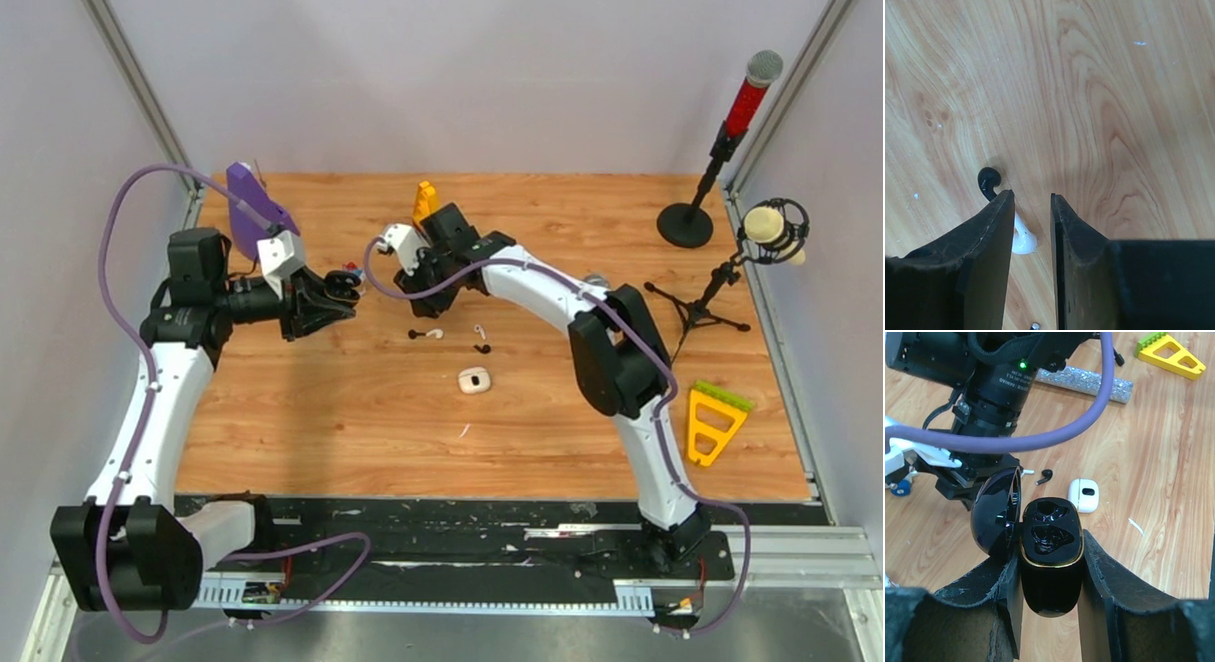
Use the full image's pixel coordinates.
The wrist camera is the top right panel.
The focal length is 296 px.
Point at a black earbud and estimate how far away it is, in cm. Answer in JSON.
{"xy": [988, 183], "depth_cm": 19.0}
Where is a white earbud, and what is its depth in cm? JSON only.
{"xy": [1023, 241], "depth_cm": 19.0}
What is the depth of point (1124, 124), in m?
0.186
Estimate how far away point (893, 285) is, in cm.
3.8
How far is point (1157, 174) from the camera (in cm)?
19.0
